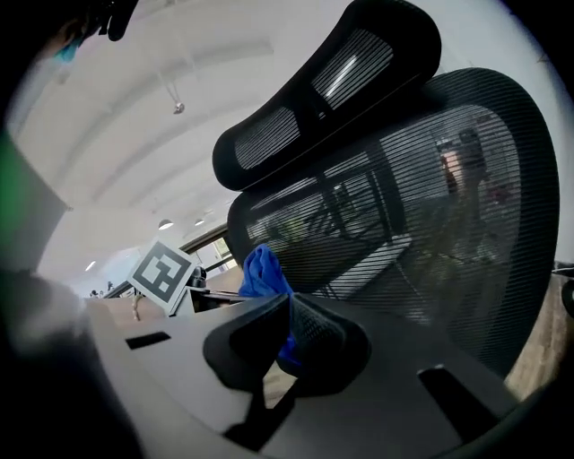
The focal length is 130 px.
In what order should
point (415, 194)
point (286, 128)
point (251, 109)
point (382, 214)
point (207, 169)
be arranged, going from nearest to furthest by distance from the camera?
1. point (415, 194)
2. point (382, 214)
3. point (286, 128)
4. point (251, 109)
5. point (207, 169)

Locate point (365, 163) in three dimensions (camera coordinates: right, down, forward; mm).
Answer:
(84, -74, 133)

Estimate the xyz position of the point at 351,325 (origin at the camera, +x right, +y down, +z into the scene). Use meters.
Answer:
(0.032, 0.051, 0.060)

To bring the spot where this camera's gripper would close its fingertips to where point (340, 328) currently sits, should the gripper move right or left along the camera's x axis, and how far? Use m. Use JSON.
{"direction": "right", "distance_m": 0.033}

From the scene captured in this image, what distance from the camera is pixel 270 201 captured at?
232mm

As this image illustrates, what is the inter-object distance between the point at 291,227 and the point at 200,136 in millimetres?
4189

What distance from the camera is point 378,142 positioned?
0.12m

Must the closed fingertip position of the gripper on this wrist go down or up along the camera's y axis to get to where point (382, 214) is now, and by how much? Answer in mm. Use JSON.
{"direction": "up", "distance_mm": 70}

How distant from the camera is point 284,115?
0.17m

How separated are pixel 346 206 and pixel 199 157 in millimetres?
4749

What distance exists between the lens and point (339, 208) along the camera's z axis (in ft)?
0.55

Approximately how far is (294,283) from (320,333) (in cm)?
16.4

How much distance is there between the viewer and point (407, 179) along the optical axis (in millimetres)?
111

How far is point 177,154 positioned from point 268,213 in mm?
4456

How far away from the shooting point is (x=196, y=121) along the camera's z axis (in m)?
2.27

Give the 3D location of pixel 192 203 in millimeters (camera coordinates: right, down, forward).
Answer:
(-4390, -1179, 5237)

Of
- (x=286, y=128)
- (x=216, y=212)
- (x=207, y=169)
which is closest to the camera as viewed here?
(x=286, y=128)

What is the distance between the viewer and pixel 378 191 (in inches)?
5.29

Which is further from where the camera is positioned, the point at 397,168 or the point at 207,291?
the point at 207,291

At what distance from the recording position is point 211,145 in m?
3.19

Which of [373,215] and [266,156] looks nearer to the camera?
[373,215]

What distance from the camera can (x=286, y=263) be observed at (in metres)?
0.23

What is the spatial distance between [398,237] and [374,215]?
3.7cm

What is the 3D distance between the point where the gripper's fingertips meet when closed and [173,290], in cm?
12.6

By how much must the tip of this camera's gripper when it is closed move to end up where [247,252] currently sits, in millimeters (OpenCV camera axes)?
(-88, -2, 184)

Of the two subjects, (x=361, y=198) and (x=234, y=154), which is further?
(x=234, y=154)

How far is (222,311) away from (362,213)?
165 mm
